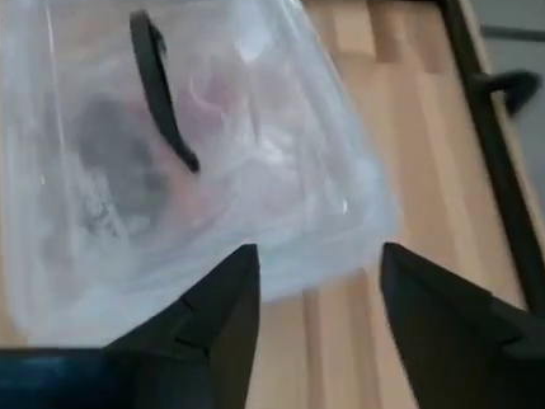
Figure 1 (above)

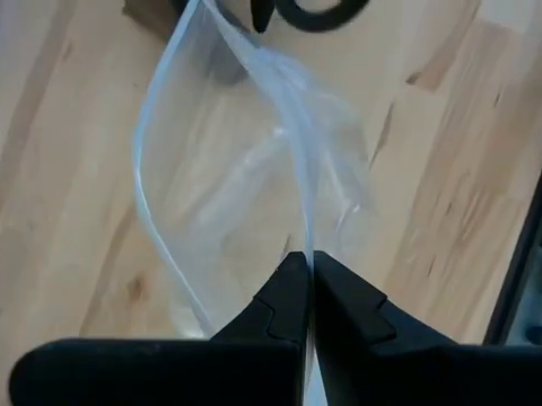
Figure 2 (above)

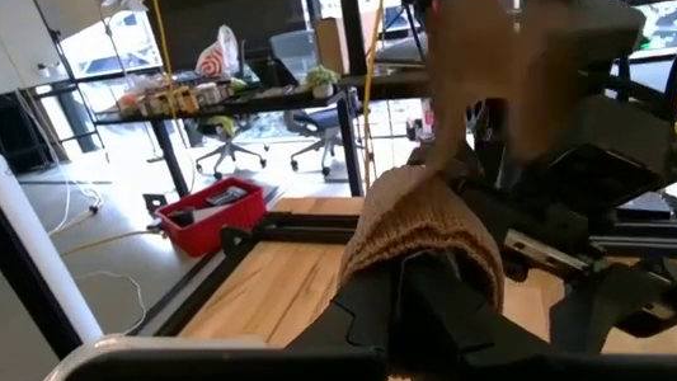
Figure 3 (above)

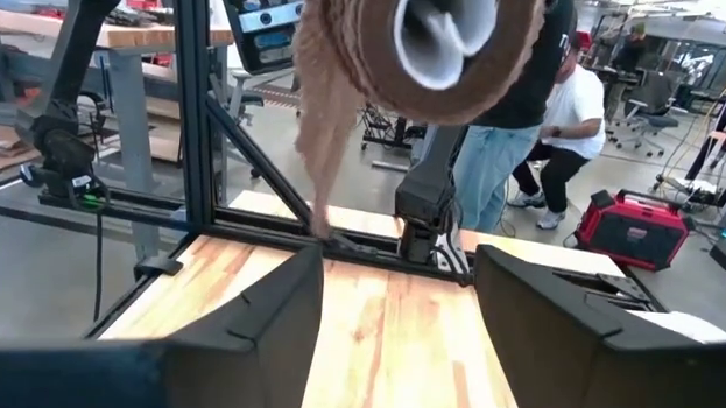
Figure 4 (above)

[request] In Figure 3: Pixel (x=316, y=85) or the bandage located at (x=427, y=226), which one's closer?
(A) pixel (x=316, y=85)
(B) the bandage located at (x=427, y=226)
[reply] B
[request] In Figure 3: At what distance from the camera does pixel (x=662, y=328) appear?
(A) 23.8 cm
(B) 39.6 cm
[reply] A
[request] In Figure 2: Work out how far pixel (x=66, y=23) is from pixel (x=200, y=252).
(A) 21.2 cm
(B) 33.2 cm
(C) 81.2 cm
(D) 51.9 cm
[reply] A
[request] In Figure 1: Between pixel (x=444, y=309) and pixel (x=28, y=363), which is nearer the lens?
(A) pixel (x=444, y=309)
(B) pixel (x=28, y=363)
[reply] B
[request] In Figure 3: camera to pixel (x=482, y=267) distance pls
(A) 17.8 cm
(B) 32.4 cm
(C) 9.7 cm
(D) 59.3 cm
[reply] C
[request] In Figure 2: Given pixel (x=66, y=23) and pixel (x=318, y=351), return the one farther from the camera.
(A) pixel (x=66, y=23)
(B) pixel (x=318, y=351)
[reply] A
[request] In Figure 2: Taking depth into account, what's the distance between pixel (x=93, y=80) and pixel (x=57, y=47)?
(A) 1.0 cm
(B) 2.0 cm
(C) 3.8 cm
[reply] C
